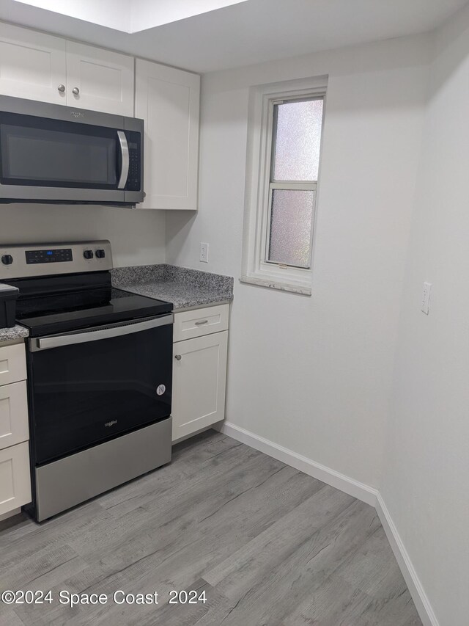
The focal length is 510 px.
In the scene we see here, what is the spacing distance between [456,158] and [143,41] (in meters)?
1.49

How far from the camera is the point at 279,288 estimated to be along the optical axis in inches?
107

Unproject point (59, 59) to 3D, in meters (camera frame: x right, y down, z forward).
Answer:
(-0.77, -1.12, 2.25)

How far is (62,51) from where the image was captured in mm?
2250

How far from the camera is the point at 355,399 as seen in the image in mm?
2490

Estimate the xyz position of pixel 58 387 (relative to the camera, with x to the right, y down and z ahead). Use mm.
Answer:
(-757, 319, 2189)

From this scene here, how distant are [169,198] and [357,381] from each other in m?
1.43

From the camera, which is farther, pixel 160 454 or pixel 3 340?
pixel 160 454

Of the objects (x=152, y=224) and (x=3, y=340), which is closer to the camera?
(x=3, y=340)

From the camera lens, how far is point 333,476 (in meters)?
2.63

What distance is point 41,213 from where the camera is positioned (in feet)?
8.63

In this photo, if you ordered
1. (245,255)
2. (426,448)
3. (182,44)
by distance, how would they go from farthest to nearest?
(245,255)
(182,44)
(426,448)

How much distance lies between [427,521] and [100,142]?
2126 mm

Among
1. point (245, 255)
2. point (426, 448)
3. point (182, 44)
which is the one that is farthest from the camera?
point (245, 255)

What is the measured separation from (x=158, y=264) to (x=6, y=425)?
149cm

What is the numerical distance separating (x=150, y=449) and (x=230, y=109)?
73.8 inches

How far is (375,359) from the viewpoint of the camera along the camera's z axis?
7.82 feet

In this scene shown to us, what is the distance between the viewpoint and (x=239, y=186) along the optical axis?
283 cm

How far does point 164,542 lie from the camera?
2176 millimetres

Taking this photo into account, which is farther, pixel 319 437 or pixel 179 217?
pixel 179 217

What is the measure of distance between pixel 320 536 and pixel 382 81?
201cm

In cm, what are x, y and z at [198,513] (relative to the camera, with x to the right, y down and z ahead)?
(-17, 94, 238)

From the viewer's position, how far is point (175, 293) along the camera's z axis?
2.88 m
